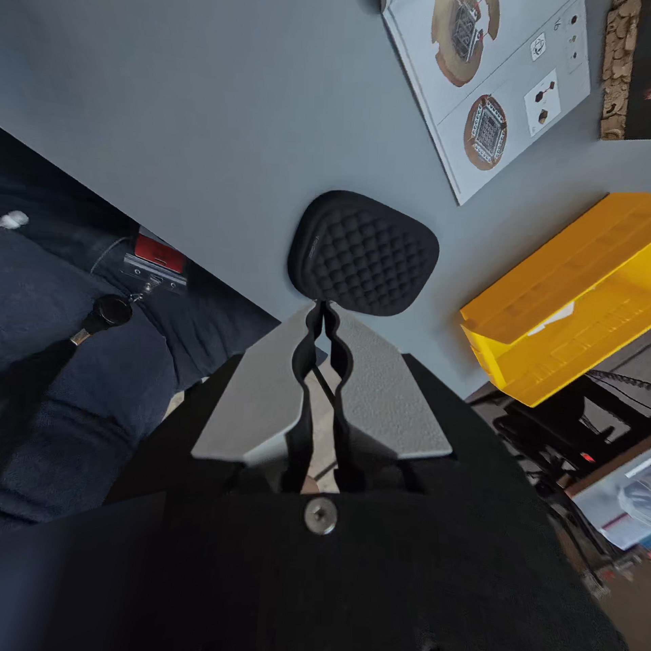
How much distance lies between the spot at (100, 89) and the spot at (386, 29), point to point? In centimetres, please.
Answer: approx 22.9 cm
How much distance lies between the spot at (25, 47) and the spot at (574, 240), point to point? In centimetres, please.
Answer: approx 58.4 cm
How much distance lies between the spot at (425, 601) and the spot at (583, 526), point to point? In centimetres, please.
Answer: approx 229.1 cm
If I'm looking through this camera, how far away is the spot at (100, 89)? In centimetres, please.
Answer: I'd say 19.8 cm.
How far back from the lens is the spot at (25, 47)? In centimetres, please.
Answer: Roughly 17.8 cm from the viewpoint.
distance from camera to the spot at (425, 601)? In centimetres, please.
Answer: The spot at (425, 601) sits about 4.1 cm away.
